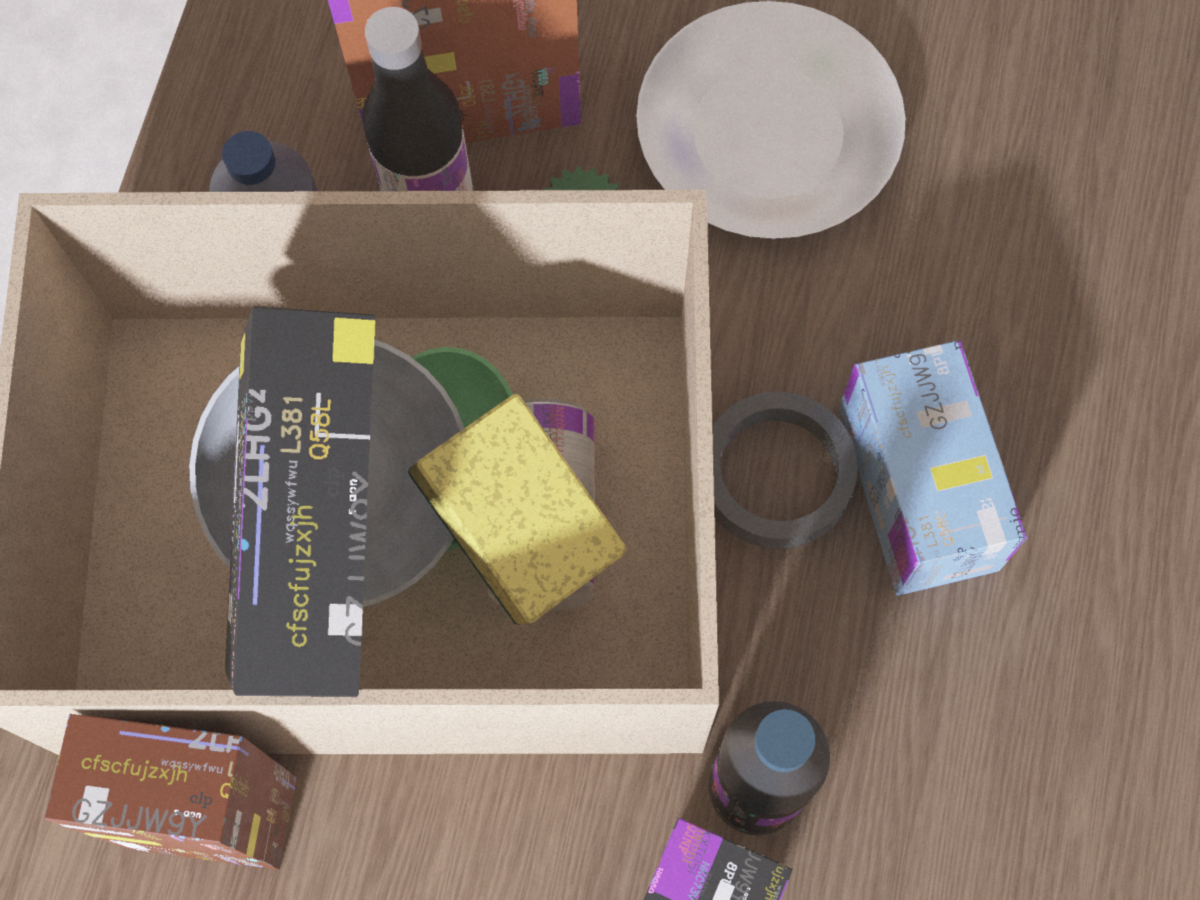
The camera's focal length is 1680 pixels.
Operator: How far is the surface at (803, 867) from me, looking through this camera, in inches? Just the number.
Robot: 40.1
Operator: How far is the sponge at pixel (517, 511) from me, looking through this camera, in inches? Just the number.
Robot: 37.6
Operator: How far is the bottle at pixel (411, 112) from me, looking through this camera, in inches? Just the number.
Robot: 39.1
